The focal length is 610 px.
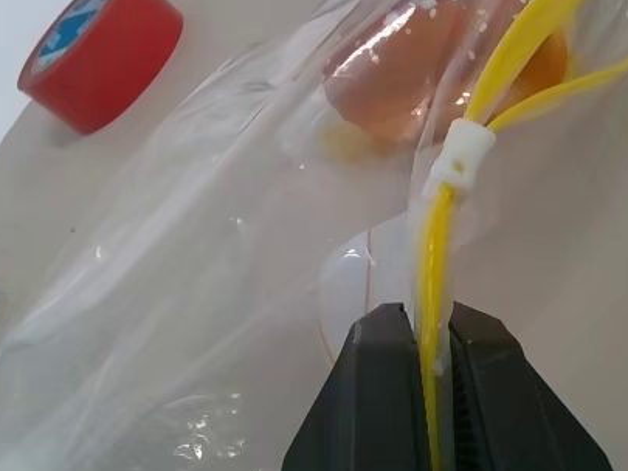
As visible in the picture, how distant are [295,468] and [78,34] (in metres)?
0.421

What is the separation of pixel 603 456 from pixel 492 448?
0.012 metres

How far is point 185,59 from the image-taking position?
41.5 cm

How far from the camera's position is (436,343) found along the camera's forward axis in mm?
78

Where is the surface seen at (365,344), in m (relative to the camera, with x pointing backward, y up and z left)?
(-0.074, -0.013, -0.006)

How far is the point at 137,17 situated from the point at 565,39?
34.2 cm

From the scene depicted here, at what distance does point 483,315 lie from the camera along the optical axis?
0.261ft

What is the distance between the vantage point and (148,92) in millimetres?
427

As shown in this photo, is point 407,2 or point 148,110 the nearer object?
point 407,2

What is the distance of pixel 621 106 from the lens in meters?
0.149

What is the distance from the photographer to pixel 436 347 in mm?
78

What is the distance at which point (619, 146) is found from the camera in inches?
5.64

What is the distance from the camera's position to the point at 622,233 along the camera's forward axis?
0.426ft

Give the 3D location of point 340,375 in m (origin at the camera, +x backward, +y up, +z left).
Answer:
(-0.071, -0.017, -0.003)

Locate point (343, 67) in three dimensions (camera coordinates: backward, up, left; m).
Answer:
(-0.191, 0.051, -0.009)

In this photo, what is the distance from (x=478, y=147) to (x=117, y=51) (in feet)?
1.270

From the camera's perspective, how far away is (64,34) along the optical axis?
448mm

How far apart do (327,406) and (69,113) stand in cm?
42.4

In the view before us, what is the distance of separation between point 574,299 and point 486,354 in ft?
0.220
